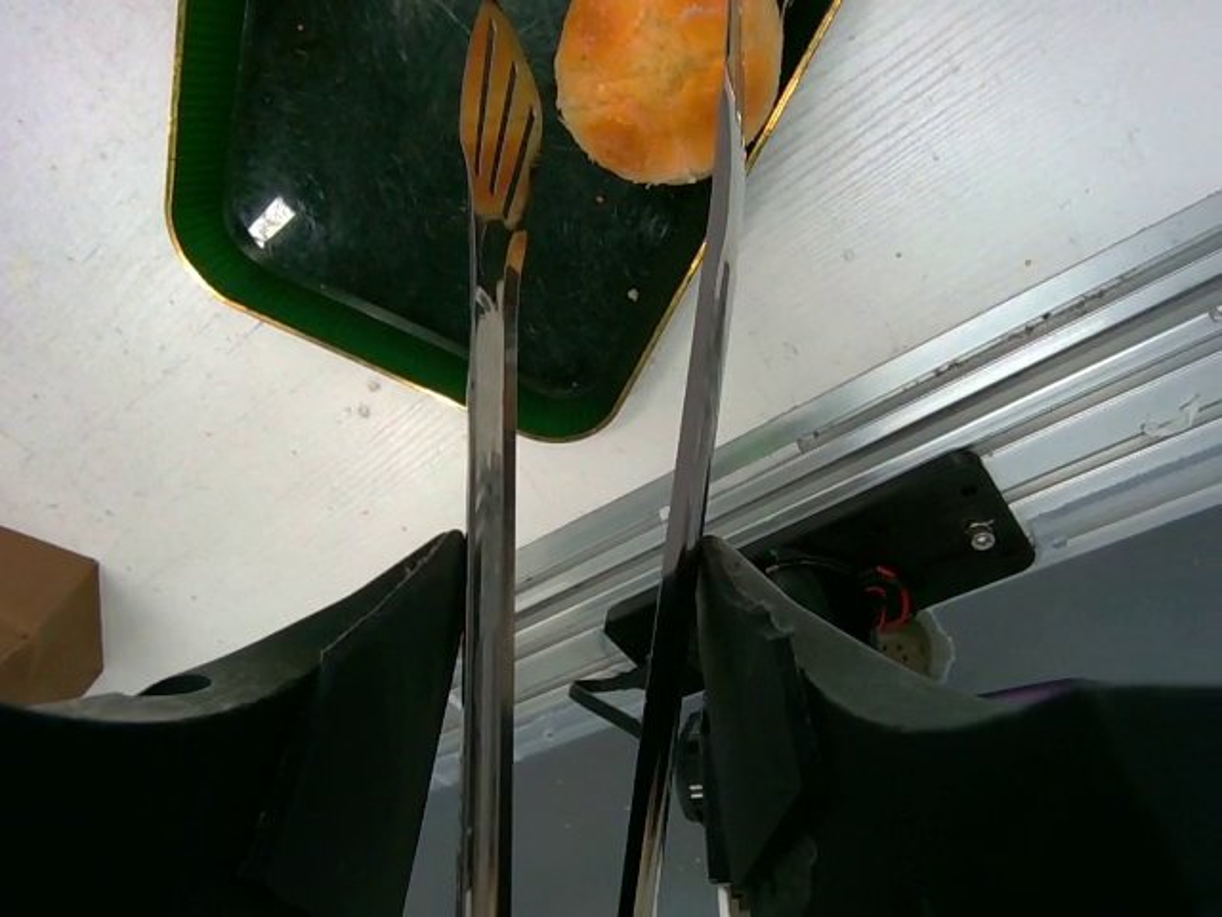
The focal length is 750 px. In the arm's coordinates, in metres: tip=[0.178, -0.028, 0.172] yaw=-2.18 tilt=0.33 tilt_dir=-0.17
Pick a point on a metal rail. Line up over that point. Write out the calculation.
Metal rail: pixel (993, 362)
Spot straight below the gripper: (656, 286)
Gap right in the picture ~ 0.133 m
Gap up in the picture ~ -0.029 m
Picture right, in the arm's axes = (cos(yaw), sin(yaw)) = (cos(-2.18), sin(-2.18)) = (-0.572, -0.820)
Picture up, in the arm's axes = (-sin(yaw), cos(yaw)) = (0.820, -0.572)
Move = gap right * picture right + gap up * picture up = 0.133 * (-0.572, -0.820) + (-0.029) * (0.820, -0.572) = (-0.100, -0.092) m
Target = tip + move = (0.178, -0.028) + (-0.100, -0.092) = (0.078, -0.120) m
Length of the move = sqrt((-0.100)**2 + (-0.092)**2) = 0.136 m
Already lined up (within 0.02 m)? 0.136 >= 0.02, so no
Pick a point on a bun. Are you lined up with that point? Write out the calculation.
Bun: pixel (659, 75)
Spot straight below the gripper: (656, 286)
Gap right in the picture ~ 0.002 m
Gap up in the picture ~ 0.073 m
Picture right, in the arm's axes = (cos(yaw), sin(yaw)) = (cos(-2.18), sin(-2.18)) = (-0.572, -0.820)
Picture up, in the arm's axes = (-sin(yaw), cos(yaw)) = (0.820, -0.572)
Move = gap right * picture right + gap up * picture up = 0.002 * (-0.572, -0.820) + 0.073 * (0.820, -0.572) = (0.059, -0.043) m
Target = tip + move = (0.178, -0.028) + (0.059, -0.043) = (0.237, -0.071) m
Length of the move = sqrt(0.059**2 + (-0.043)**2) = 0.073 m
Lined up (within 0.02 m)? 0.073 >= 0.02, so no
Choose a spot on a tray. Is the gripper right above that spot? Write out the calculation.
Tray: pixel (344, 193)
Spot straight below the gripper: (656, 286)
Gap right in the picture ~ -0.118 m
Gap up in the picture ~ 0.028 m
Picture right, in the arm's axes = (cos(yaw), sin(yaw)) = (cos(-2.18), sin(-2.18)) = (-0.572, -0.820)
Picture up, in the arm's axes = (-sin(yaw), cos(yaw)) = (0.820, -0.572)
Move = gap right * picture right + gap up * picture up = -0.118 * (-0.572, -0.820) + 0.028 * (0.820, -0.572) = (0.090, 0.081) m
Target = tip + move = (0.178, -0.028) + (0.090, 0.081) = (0.268, 0.053) m
Length of the move = sqrt(0.090**2 + 0.081**2) = 0.121 m
Lined up (within 0.02 m)? 0.121 >= 0.02, so no
